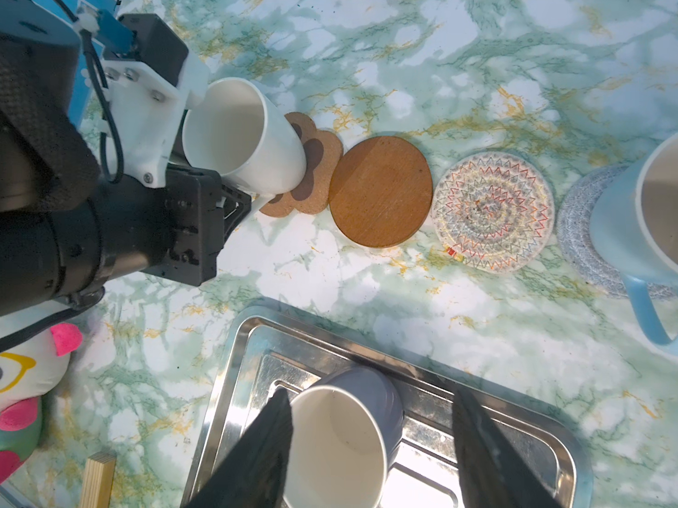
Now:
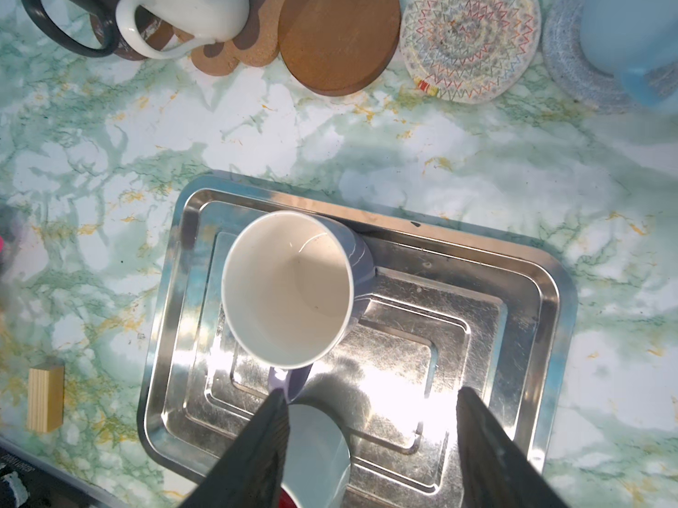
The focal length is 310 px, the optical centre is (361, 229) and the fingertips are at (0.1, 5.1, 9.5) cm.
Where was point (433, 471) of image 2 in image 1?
out of view
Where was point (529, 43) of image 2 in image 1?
[544, 229]
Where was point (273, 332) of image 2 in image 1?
[309, 470]
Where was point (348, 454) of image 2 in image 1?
out of view
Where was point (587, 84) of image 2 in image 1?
[597, 271]
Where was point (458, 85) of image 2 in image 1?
[482, 256]
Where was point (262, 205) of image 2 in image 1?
[304, 337]
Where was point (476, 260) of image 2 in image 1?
[497, 419]
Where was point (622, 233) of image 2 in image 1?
[635, 413]
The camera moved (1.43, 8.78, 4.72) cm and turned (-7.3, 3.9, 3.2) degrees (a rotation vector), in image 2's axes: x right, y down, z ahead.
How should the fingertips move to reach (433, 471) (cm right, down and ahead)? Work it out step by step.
Same point in image 1: out of view, so can't triangulate
Depth ≈ 24.4 cm
Right of the camera ≈ 5.7 cm
Down from the camera ≈ 17.8 cm
From the fingertips = (right, down, depth) - fingertips = (5.7, 17.8, 24.4) - (0.1, 5.1, 9.5) = (5.6, 12.7, 14.9) cm
Is that point where the fingertips would close? no
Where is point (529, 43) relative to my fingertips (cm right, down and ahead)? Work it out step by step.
Same point in image 1: (544, 229)
Lens distortion: small, but non-square pixels can throw off triangulation
Depth ≈ 23.6 cm
Right of the camera ≈ 12.8 cm
Down from the camera ≈ -13.2 cm
From the fingertips = (right, down, depth) - fingertips = (12.8, -13.2, 23.6) - (0.1, 5.1, 9.5) = (12.7, -18.3, 14.1) cm
Is that point where the fingertips would close? no
